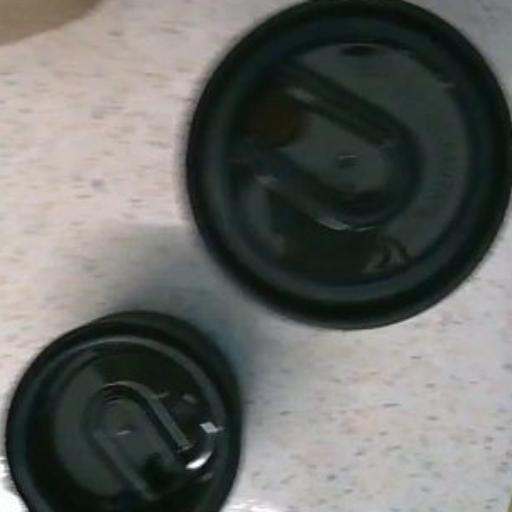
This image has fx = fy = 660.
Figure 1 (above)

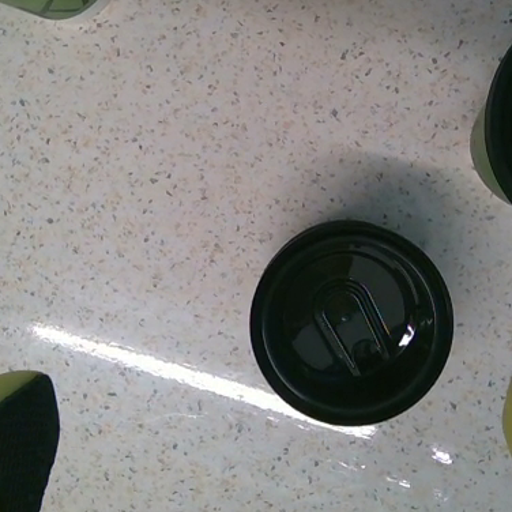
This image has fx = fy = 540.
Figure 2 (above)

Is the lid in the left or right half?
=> Right
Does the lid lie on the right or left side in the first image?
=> Right
